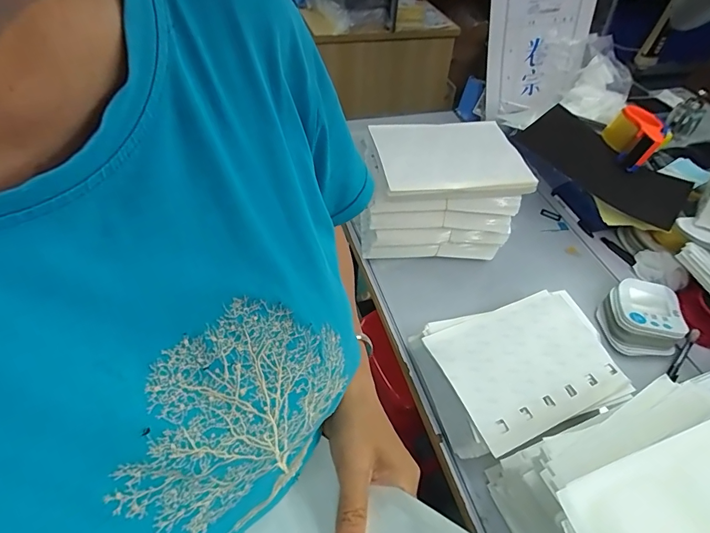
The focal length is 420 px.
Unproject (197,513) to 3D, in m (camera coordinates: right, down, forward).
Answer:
(-0.084, 0.132, 0.231)

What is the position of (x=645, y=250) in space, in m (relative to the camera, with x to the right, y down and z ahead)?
(0.494, -0.026, 0.684)

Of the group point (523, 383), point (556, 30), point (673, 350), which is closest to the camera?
point (523, 383)

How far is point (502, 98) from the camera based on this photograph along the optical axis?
2.886 feet

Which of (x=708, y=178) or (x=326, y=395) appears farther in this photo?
(x=708, y=178)

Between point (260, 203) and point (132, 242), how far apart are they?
0.068 m

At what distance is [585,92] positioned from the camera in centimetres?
84.0

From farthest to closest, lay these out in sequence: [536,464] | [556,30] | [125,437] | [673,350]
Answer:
[556,30] → [673,350] → [536,464] → [125,437]

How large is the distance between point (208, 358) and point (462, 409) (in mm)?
371

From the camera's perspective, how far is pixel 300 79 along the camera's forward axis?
258 millimetres

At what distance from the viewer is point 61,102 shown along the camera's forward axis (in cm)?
17.0

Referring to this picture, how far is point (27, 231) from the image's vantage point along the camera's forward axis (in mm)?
170

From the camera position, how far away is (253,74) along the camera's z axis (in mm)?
228

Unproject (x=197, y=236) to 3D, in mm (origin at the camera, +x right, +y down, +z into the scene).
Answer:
(-77, -15, 214)

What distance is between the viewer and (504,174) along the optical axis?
0.587 metres

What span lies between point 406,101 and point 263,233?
4.601 feet

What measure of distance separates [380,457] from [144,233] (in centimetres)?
22.1

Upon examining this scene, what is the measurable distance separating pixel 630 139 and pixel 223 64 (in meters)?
0.756

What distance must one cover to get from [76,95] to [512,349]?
1.708 ft

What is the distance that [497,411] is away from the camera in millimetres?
492

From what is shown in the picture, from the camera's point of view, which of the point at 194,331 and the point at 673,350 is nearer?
the point at 194,331

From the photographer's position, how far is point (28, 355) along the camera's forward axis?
0.174m

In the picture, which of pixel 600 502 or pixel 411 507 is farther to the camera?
pixel 600 502
